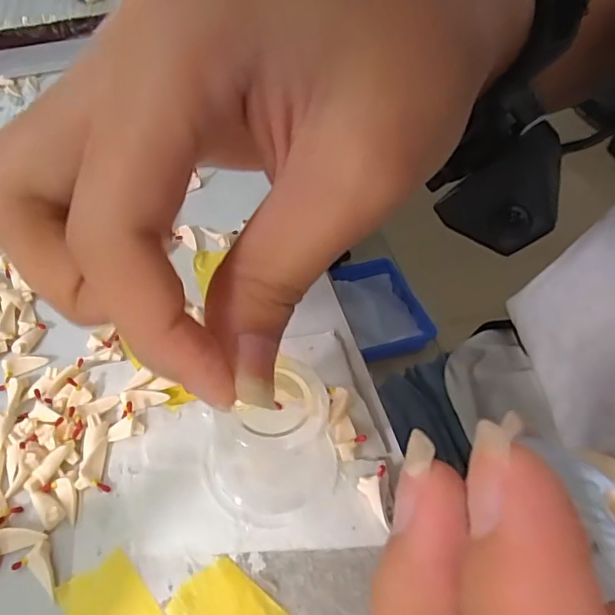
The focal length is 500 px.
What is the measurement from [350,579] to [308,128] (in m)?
0.109

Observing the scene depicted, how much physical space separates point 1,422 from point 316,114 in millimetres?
133

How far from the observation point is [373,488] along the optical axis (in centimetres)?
14.0

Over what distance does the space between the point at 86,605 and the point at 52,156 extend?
0.110 m

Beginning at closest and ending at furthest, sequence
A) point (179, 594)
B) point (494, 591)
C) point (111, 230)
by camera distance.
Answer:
point (494, 591) → point (111, 230) → point (179, 594)

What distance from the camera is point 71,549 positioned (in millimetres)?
129

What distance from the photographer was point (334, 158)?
9.7 cm

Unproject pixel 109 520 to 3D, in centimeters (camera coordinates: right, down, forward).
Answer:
(-5.7, 6.1, 13.3)

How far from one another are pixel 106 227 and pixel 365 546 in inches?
4.13

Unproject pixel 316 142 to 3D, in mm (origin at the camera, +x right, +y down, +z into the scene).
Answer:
(0, -31, 98)

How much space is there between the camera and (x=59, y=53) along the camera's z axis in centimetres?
34.4

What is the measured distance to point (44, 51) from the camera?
1.113ft

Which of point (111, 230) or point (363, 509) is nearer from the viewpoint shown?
point (111, 230)

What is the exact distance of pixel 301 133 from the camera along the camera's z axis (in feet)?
0.323

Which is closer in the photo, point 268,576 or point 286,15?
point 286,15

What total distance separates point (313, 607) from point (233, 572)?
0.022m

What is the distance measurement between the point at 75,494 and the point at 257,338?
8.0 cm

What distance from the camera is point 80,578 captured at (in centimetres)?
12.3

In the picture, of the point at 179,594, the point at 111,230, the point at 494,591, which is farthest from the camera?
the point at 179,594

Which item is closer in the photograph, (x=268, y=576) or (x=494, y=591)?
(x=494, y=591)

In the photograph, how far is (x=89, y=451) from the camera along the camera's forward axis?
0.141m

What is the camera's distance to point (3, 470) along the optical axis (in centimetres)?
13.9

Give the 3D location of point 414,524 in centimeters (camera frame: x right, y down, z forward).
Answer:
(1.5, 3.3, 8.0)
